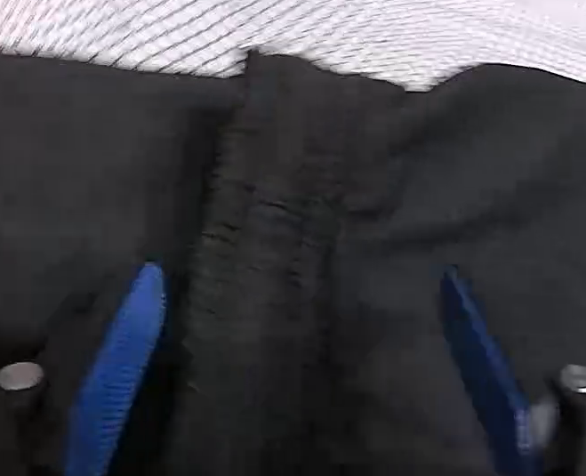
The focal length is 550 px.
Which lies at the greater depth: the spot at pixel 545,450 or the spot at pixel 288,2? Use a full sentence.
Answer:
When the spot at pixel 545,450 and the spot at pixel 288,2 are compared by camera distance, the farther is the spot at pixel 288,2.
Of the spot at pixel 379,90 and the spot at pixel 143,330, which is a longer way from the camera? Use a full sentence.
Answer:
Between the spot at pixel 379,90 and the spot at pixel 143,330, the object deeper in the scene is the spot at pixel 379,90.
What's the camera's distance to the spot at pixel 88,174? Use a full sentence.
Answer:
The distance between the lens and the spot at pixel 88,174 is 16.7 cm.
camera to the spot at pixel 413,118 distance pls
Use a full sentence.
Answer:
The range from the camera to the spot at pixel 413,118 is 20.2 cm.
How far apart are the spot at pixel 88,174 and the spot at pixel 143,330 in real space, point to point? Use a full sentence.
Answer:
In the real scene, the spot at pixel 88,174 and the spot at pixel 143,330 are separated by 8.1 cm, point to point.
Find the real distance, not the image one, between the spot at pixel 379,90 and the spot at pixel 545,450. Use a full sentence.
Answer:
distance from the spot at pixel 379,90 to the spot at pixel 545,450 is roughly 16.3 cm
